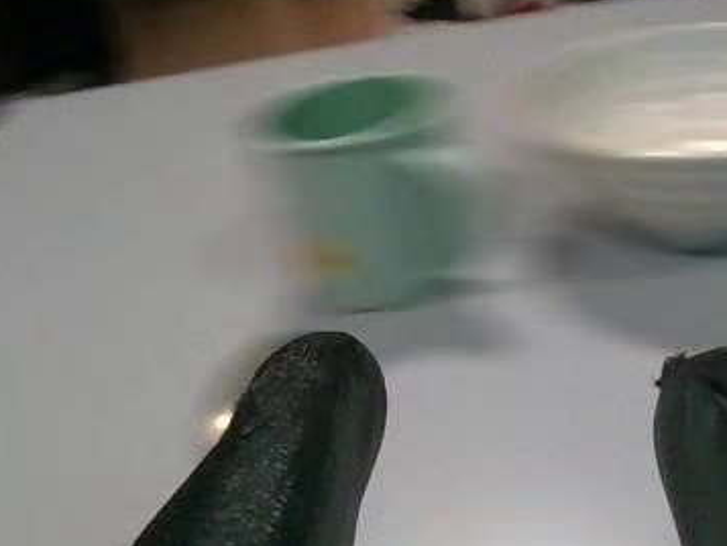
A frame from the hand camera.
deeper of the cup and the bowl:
The bowl.
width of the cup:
0.068 metres.
